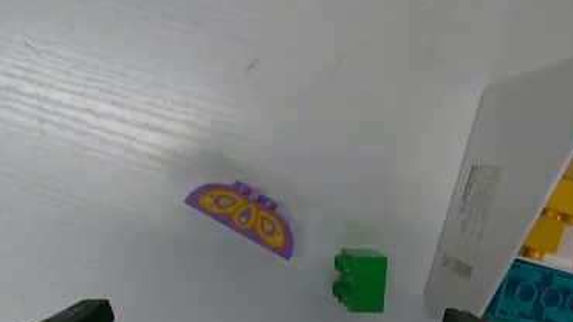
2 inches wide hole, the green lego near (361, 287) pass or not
Yes.
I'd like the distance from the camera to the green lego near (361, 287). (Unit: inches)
13.2 inches.
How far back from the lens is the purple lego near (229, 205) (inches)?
12.5 inches.
